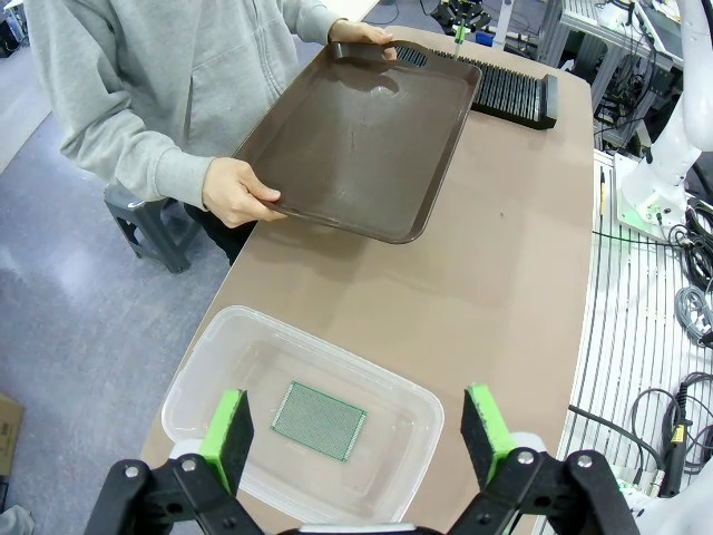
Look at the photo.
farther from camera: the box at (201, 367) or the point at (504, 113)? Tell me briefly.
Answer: Looks like the point at (504, 113).
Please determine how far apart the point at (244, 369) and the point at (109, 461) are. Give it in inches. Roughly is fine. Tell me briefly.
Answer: Just about 47 inches.
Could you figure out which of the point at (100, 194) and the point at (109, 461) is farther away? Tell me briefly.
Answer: I'd go with the point at (100, 194).
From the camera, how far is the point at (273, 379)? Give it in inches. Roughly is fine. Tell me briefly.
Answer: The depth is 23 inches.
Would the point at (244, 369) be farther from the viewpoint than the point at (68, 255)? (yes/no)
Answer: no
